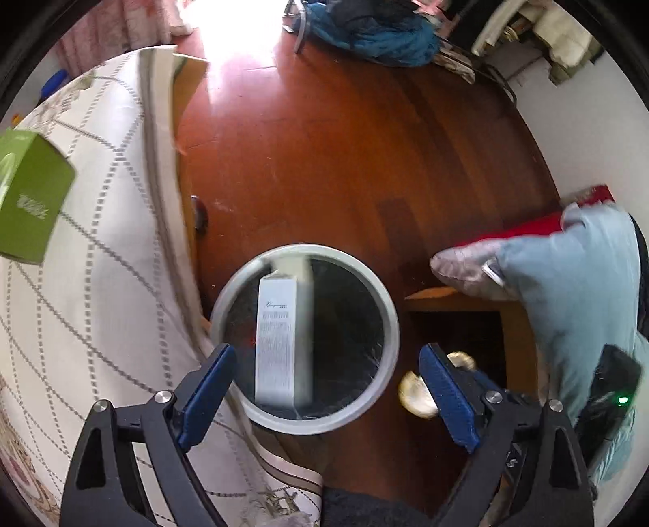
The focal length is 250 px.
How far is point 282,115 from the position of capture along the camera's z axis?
0.606 metres

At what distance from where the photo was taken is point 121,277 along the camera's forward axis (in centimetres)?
10.6

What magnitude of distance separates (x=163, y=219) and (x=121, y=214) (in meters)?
0.051

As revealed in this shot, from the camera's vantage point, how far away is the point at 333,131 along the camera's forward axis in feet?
2.121

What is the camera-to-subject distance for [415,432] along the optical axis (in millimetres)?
621

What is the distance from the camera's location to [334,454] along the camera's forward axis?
1.785ft

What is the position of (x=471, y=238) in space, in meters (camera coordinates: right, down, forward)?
(0.508, -0.131, 0.760)

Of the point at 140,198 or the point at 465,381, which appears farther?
the point at 140,198

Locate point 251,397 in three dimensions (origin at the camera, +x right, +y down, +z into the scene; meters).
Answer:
(-0.097, 0.158, 0.285)

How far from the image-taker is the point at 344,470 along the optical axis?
545mm

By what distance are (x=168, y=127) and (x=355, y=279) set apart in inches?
11.51

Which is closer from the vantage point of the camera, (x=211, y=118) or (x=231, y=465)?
(x=231, y=465)

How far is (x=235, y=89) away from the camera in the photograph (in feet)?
1.879

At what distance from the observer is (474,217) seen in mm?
779

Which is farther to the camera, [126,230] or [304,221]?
[304,221]

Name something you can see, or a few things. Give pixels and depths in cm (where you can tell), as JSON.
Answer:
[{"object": "table", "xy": [102, 324]}, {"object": "green box", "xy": [33, 202]}, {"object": "round grey trash bin", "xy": [227, 291], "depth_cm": 26.9}, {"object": "peel", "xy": [413, 391]}, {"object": "white carton", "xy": [280, 337]}, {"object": "red-brown wooden floor", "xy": [344, 142], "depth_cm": 65.3}]

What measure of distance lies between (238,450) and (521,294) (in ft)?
1.130
